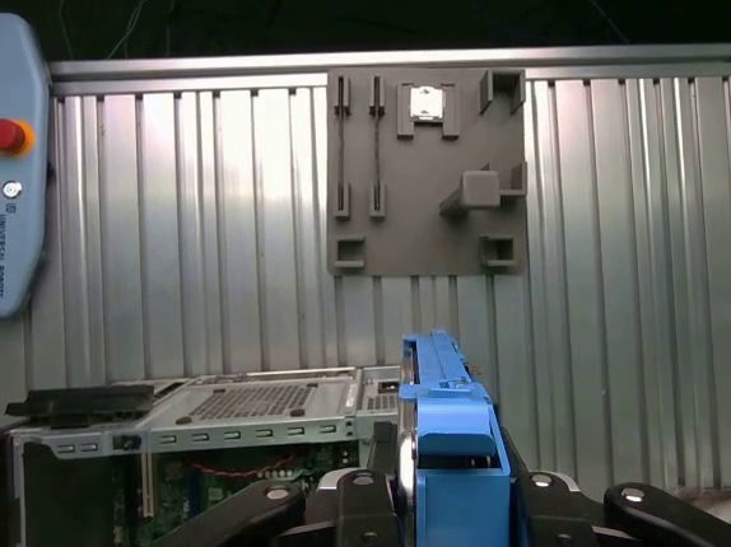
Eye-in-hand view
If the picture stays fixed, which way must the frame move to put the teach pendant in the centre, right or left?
left
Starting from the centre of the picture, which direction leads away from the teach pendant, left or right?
right
